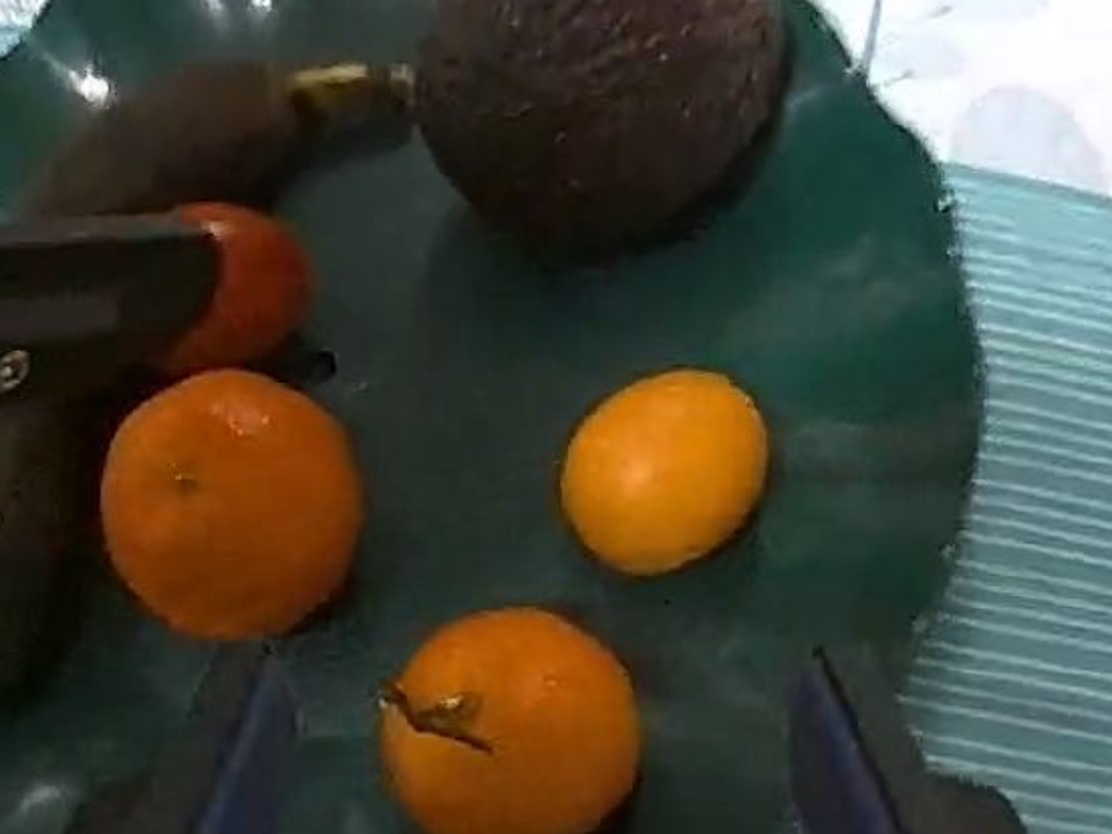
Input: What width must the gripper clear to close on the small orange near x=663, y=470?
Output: 0.036 meters
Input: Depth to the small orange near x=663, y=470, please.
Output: 0.196 meters
